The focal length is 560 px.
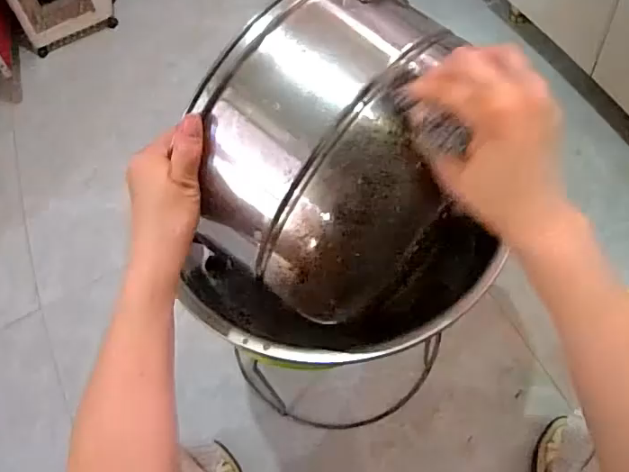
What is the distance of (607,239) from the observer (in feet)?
3.083

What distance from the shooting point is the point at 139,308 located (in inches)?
15.24

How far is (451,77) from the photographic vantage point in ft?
1.103

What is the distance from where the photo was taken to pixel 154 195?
40.9 centimetres

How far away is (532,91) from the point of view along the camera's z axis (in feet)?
1.046

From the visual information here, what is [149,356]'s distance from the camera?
383mm

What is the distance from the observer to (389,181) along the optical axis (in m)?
0.383
